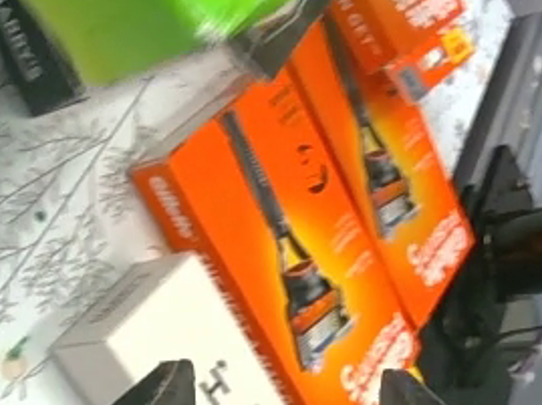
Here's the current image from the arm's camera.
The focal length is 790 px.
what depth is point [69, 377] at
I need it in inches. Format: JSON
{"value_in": 11.3}
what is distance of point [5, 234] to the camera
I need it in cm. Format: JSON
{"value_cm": 27.9}
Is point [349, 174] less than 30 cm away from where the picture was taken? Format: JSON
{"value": false}
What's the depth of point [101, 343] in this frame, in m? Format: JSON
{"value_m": 0.264}
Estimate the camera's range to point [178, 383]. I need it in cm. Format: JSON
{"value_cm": 13.0}
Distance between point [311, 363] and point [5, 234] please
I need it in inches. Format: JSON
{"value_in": 6.0}
